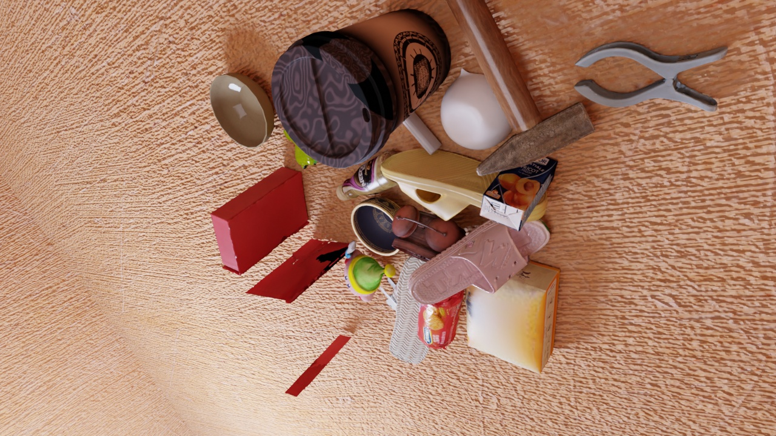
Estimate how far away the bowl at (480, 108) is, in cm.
81.1
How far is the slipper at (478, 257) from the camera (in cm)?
86.2
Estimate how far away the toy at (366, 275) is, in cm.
110.3
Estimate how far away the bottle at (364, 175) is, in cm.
100.1
